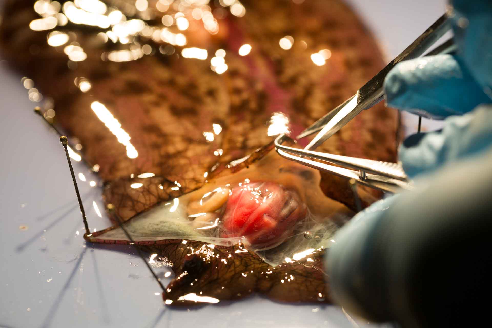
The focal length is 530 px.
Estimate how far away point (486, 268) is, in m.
0.083
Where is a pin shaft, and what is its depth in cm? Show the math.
Position in the image: (74, 183)
Endpoints: (62, 135), (88, 234)
Size in pixels = sqrt((88 - 62)^2 + (234 - 135)^2) = 102 px
Actual size ≈ 2.7 cm
Depth = focal length * actual size / size in pixels = 530 * 2.7 / 102 = 14.0 cm
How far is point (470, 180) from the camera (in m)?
0.081
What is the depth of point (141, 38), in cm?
18.8
